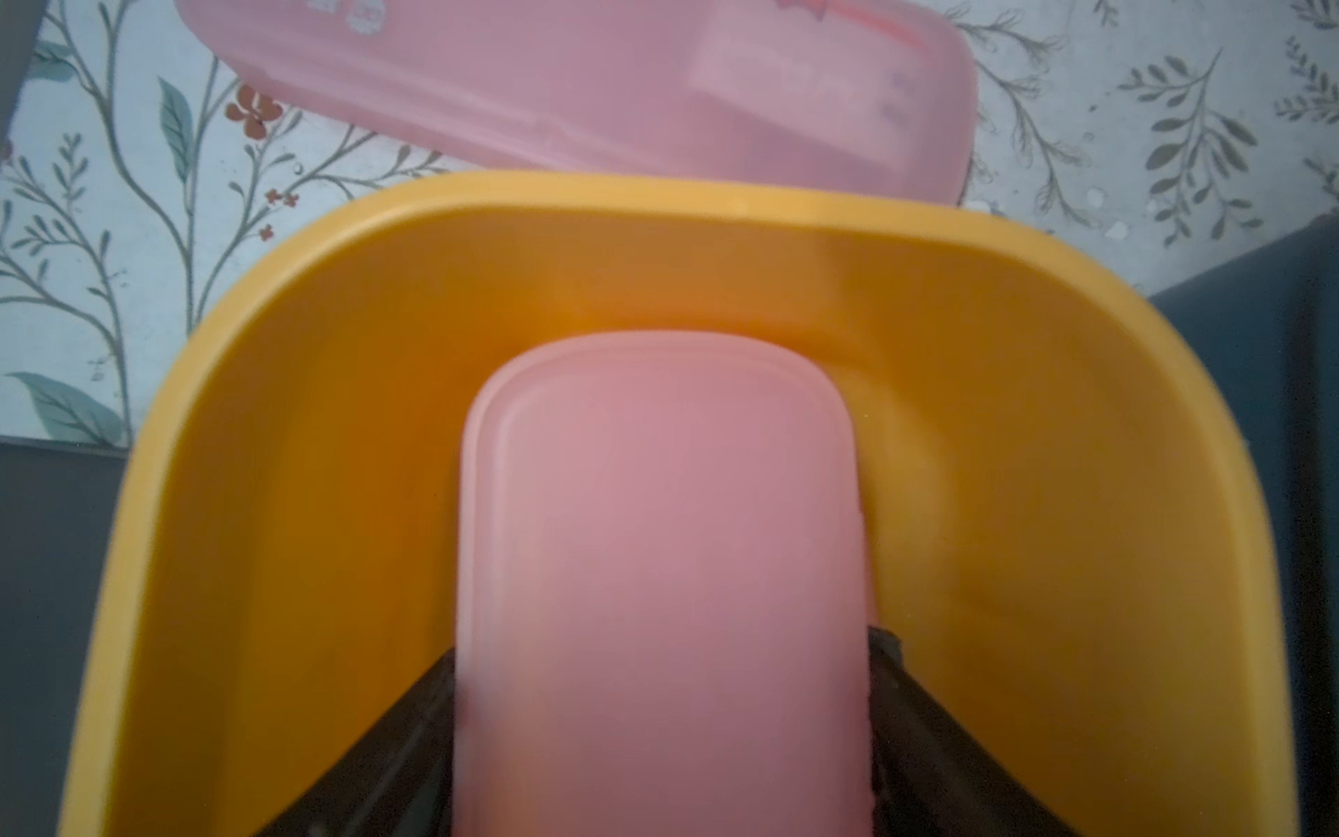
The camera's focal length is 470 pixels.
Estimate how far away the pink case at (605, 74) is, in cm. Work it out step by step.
True span: about 21.5 cm
Edge pixels: (204, 41), (976, 106)
Apparent span = sqrt((976 - 204)^2 + (106 - 41)^2) = 775 px
Depth = focal length * true span / apparent span = 470 * 21.5 / 775 = 13.0 cm
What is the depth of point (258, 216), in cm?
13.6
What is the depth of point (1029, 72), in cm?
15.4
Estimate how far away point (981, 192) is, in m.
0.150
